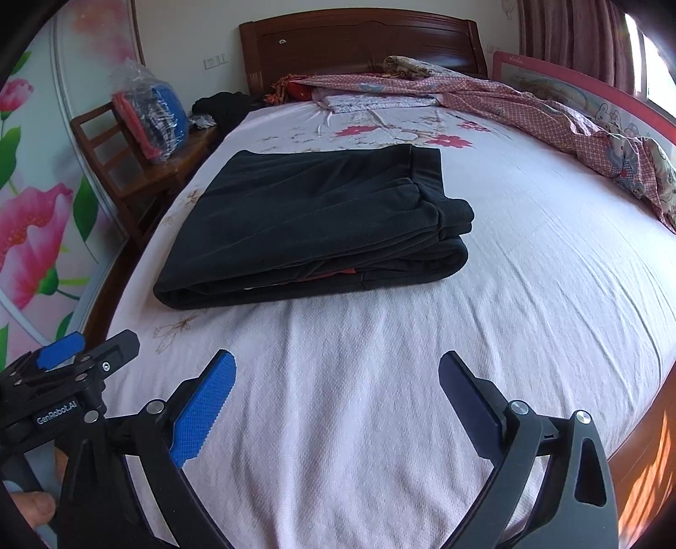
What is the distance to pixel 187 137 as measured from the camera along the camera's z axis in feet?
3.323

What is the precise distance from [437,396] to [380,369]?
1.92 inches

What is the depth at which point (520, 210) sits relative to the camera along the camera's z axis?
0.310 metres

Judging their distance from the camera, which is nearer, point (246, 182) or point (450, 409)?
point (450, 409)

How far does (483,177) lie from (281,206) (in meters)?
0.352

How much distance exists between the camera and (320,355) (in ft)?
0.665

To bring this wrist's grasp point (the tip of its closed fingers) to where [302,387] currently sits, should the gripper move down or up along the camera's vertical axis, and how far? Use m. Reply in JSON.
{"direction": "down", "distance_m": 0.041}

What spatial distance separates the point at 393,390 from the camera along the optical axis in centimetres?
18.0

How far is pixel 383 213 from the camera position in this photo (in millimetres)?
216

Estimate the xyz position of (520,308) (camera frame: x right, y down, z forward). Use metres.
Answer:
(0.177, 0.022, 0.208)

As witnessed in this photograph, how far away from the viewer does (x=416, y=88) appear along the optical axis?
2.922 feet

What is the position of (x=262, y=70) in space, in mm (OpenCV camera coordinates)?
(-499, -1422, 1244)

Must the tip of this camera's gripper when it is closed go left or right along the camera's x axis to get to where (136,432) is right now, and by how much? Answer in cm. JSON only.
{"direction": "left", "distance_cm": 6.1}

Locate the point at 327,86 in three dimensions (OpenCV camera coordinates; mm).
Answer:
(-50, -955, 993)

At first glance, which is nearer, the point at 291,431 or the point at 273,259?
the point at 291,431

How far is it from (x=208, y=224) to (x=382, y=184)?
0.654ft

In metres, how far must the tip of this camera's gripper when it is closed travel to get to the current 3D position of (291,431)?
0.083

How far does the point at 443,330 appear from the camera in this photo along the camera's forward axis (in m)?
0.207

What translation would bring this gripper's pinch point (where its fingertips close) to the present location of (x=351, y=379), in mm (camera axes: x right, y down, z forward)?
(9, 34, 58)

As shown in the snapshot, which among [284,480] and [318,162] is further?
[318,162]

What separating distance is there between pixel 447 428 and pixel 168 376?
9.35 inches

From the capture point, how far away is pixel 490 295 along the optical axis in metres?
0.223

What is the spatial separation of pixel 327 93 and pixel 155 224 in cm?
107.9

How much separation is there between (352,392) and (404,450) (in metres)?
0.058

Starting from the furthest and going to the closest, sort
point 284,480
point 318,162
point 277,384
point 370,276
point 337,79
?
point 337,79, point 318,162, point 370,276, point 277,384, point 284,480

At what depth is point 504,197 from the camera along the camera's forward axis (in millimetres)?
335

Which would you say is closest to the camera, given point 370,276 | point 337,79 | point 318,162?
point 370,276
